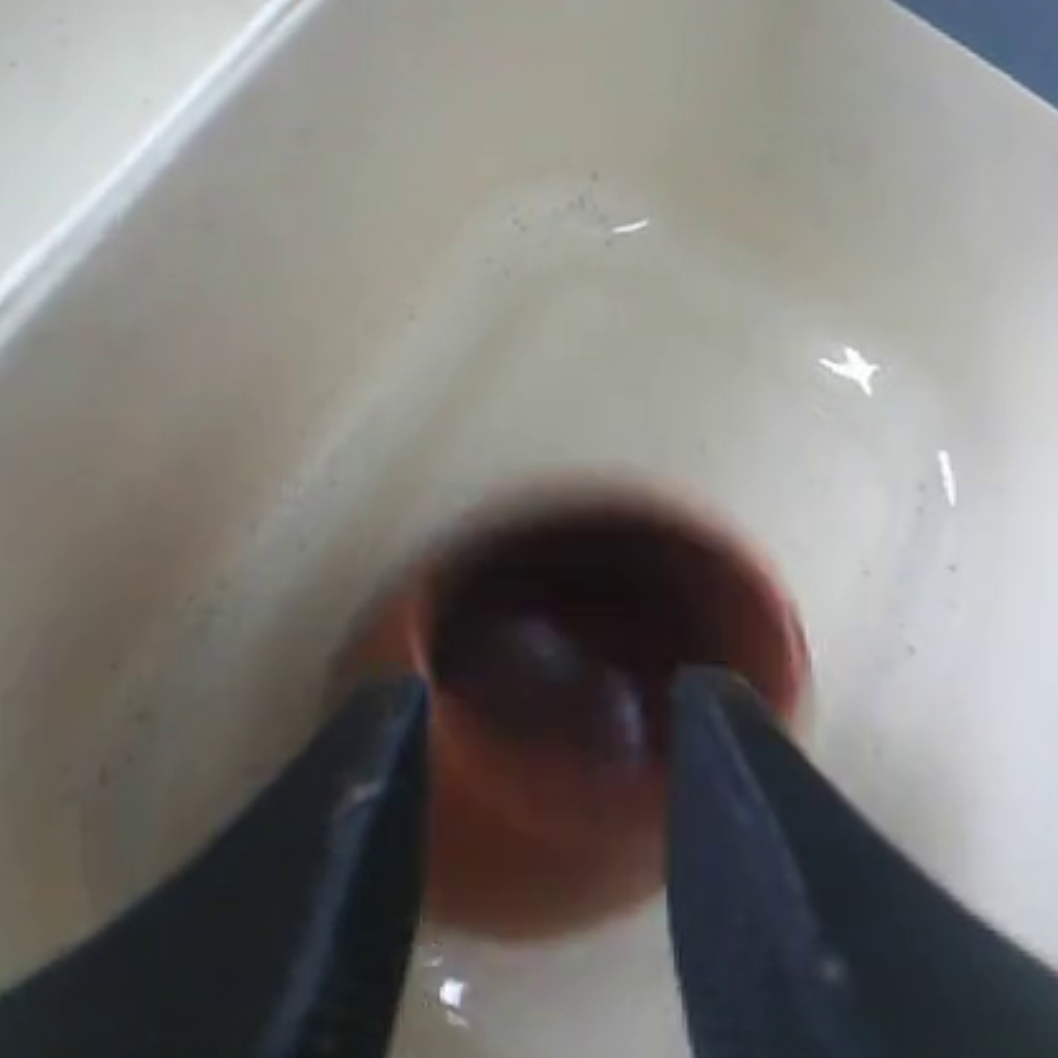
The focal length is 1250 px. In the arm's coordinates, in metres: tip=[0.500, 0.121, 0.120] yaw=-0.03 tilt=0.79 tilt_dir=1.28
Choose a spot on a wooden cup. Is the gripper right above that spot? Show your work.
Wooden cup: at (578, 708)
Spot straight below the gripper: (354, 861)
Error right in the image ≈ 0.047 m
Error up in the image ≈ 0.032 m
Image right, in the arm's axes = (cos(yaw), sin(yaw)) = (cos(-0.03), sin(-0.03)) = (1.000, -0.030)
Image up, in the arm's axes = (-sin(yaw), cos(yaw)) = (0.030, 1.000)
Move = error right · image right + error up · image up = 0.047 · (1.000, -0.030) + 0.032 · (0.030, 1.000) = (0.048, 0.031) m
New position = tip + move = (0.500, 0.121) + (0.048, 0.031) = (0.548, 0.152) m
Distance to move = √(0.048² + 0.031²) = 0.057 m
Lined up (within 0.02 m)? 0.057 ≥ 0.02, so no
